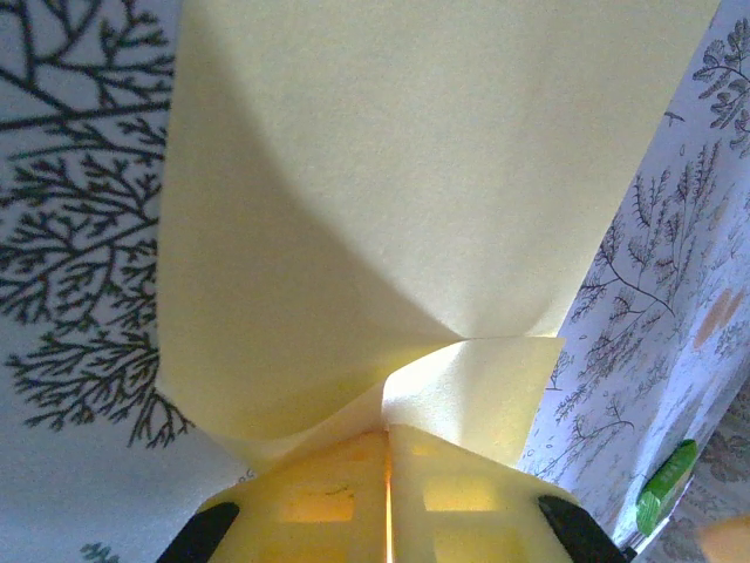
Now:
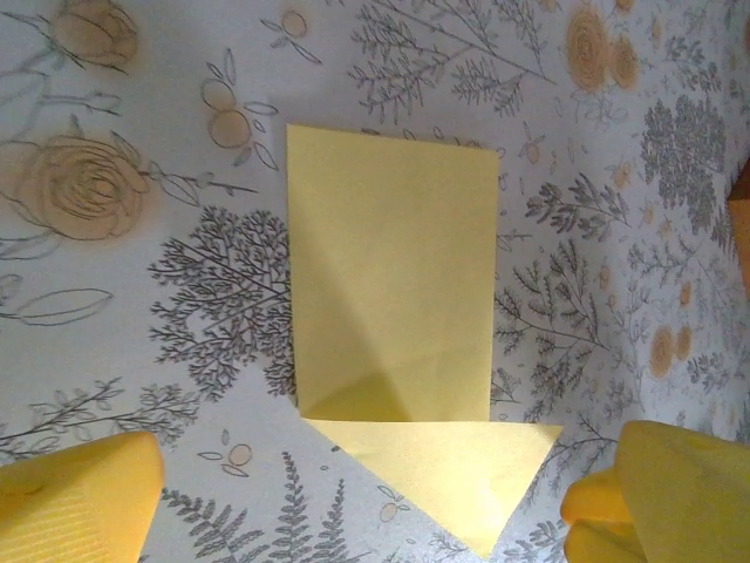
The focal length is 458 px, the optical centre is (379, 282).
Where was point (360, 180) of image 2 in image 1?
out of view
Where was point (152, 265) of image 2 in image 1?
out of view
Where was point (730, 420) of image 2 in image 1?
[717, 388]
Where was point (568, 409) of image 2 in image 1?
[605, 393]
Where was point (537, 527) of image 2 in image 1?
hidden
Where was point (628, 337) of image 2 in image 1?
[697, 300]
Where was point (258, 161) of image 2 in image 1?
out of view
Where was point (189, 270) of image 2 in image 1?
out of view
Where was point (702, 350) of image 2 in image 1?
[738, 317]
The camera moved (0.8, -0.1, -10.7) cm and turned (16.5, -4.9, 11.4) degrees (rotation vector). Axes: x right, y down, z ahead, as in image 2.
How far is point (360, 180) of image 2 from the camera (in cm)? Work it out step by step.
In image 1: out of view, so can't triangulate
Depth ≈ 16.7 cm
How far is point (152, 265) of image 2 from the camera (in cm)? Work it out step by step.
In image 1: out of view, so can't triangulate
Depth ≈ 12.7 cm
